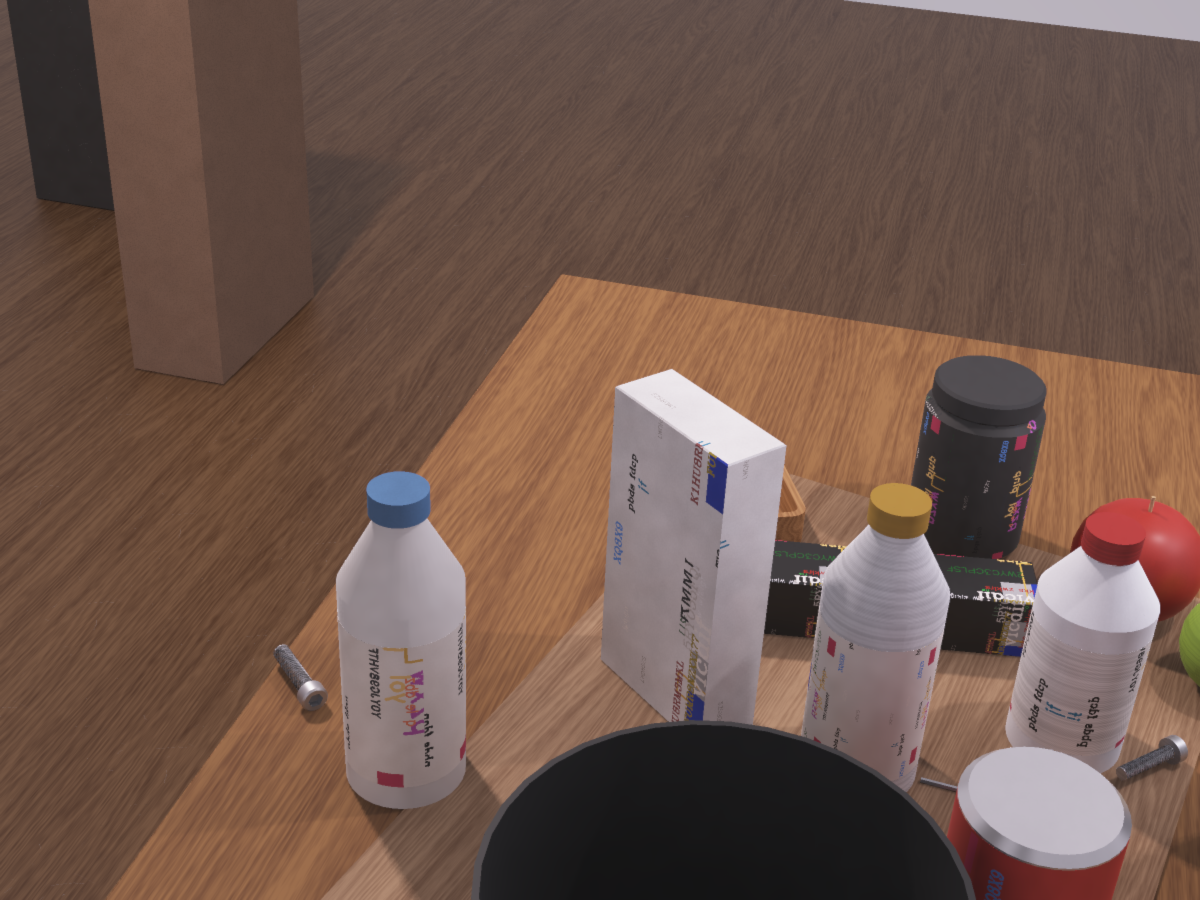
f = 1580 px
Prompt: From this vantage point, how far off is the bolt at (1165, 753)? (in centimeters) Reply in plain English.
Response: The image puts the bolt at (1165, 753) at a depth of 86.2 centimetres.

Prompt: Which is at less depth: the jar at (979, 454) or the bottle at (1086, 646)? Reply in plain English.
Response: Out of the jar at (979, 454) and the bottle at (1086, 646), closest to the camera is the bottle.

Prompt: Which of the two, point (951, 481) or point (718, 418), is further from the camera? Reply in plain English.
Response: Of the pair point (951, 481) and point (718, 418), the one farther out is point (951, 481).

